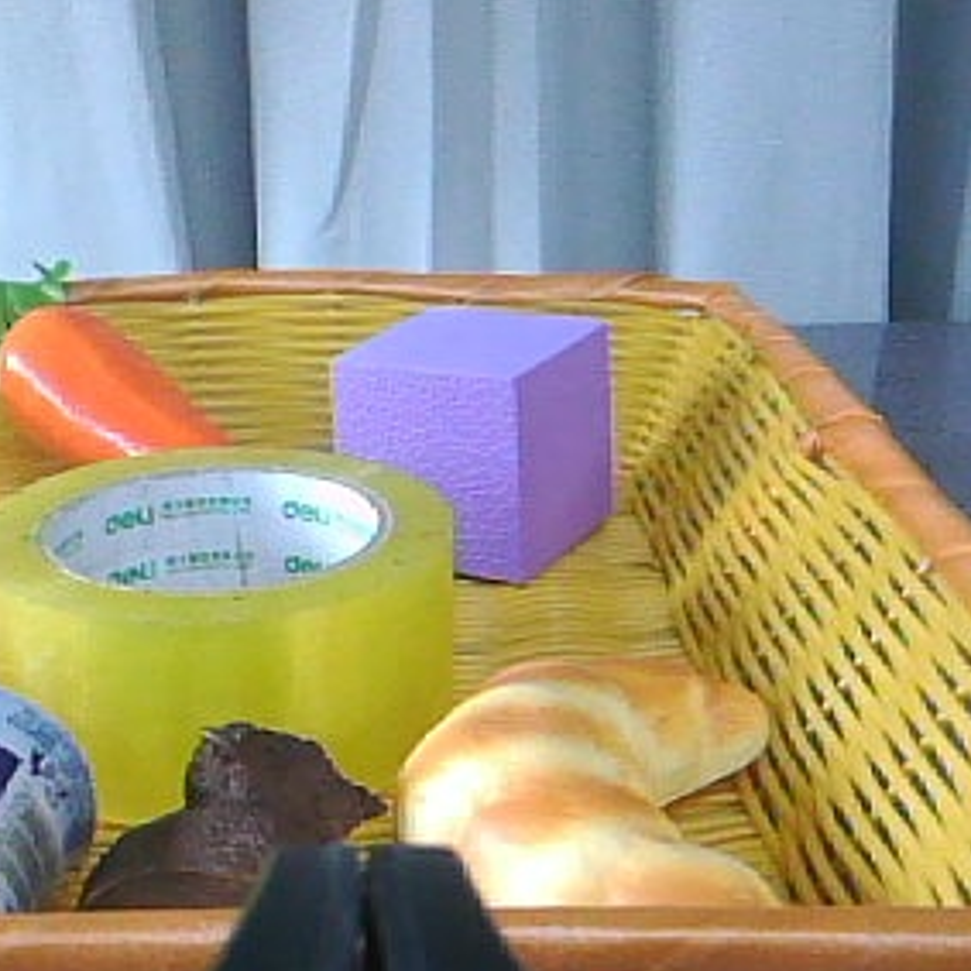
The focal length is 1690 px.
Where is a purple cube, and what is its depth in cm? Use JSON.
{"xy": [482, 399], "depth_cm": 45.1}
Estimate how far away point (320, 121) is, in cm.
72.1
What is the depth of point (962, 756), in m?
0.289
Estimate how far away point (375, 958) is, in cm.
9.5
